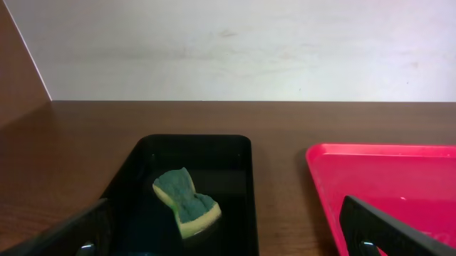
What's the left-right separation from the fingertips to the green sponge? Answer: 0.038 meters to the left
What's the left-right separation from the fingertips to the red tray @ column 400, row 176? Answer: 0.266 meters to the right
How far ahead, along the approach direction, is the red tray from the gripper fingers? Answer: 0.215 meters
How far does the hand have to reach forward to get level with the green sponge? Answer: 0.132 meters
